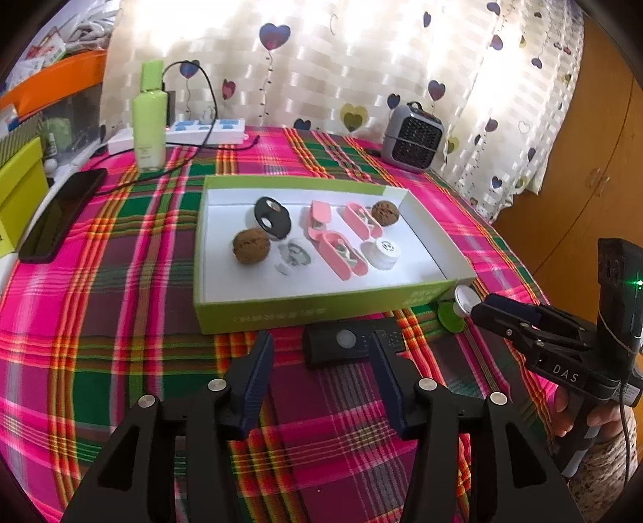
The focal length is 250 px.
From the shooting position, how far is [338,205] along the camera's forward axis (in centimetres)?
27.9

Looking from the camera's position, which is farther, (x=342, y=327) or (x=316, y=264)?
(x=316, y=264)

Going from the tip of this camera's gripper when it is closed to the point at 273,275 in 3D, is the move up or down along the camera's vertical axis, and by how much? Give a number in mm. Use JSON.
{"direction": "up", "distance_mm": 34}

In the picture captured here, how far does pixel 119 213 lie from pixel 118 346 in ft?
0.508

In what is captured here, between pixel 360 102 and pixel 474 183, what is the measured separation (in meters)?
0.604

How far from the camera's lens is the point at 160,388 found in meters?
0.114

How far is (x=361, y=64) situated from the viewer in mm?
416

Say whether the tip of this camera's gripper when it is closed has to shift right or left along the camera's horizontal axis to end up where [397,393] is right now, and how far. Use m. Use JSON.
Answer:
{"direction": "right", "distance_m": 0.026}

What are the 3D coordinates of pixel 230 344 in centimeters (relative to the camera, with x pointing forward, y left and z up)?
(14.7, 5.8, -4.6)

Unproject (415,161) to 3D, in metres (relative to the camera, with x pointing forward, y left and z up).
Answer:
(0.436, -0.190, 0.226)

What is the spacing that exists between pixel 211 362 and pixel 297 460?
78mm

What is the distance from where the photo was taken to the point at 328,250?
0.208 metres

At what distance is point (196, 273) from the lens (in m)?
0.134

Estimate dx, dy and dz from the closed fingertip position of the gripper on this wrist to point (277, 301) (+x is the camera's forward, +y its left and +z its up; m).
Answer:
(0.008, 0.025, 0.019)

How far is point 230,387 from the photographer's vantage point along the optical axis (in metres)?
0.074

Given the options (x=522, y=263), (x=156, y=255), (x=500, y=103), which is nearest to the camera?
(x=156, y=255)

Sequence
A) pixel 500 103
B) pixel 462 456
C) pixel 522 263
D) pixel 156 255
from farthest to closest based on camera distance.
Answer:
pixel 500 103
pixel 522 263
pixel 156 255
pixel 462 456

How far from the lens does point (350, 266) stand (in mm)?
202

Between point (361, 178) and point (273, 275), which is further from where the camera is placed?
point (361, 178)

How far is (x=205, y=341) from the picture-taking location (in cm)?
14.3

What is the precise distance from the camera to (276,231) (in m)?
0.210

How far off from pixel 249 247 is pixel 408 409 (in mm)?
151

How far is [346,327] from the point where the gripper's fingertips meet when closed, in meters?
0.028

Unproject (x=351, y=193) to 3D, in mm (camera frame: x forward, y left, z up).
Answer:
(271, -35, 91)

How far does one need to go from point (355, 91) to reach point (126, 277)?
590mm

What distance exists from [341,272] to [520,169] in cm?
96.0

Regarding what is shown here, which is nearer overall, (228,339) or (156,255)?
(228,339)
